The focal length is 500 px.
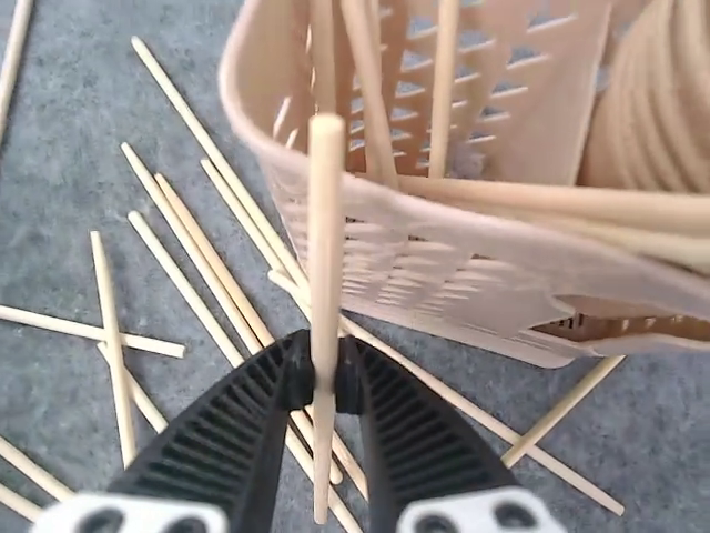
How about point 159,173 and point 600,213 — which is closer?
point 600,213

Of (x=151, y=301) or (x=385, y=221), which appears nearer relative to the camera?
(x=385, y=221)

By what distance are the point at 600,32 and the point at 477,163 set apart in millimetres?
80

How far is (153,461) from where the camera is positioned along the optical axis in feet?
0.28

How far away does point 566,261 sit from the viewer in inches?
3.88

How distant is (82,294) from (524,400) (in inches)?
8.46

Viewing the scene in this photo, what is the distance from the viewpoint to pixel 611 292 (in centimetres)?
11.1

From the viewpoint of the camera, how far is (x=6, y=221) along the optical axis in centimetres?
24.3

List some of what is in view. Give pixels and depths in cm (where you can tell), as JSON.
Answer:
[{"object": "chopstick", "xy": [324, 268]}, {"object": "basket", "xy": [466, 261], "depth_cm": 12.2}, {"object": "stacked paper cups", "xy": [666, 111]}]

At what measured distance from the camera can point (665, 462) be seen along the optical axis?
0.23m

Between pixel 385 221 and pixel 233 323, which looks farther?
pixel 233 323

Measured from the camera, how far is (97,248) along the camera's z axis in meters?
0.24

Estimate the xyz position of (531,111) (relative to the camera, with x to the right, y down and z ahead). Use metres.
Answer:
(0.053, -0.050, 0.162)

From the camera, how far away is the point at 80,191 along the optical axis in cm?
24.8

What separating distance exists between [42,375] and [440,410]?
0.680ft

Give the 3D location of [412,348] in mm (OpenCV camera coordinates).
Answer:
(22, 39, 241)

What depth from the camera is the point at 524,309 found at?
15.4 cm

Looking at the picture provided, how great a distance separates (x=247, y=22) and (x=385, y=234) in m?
0.05
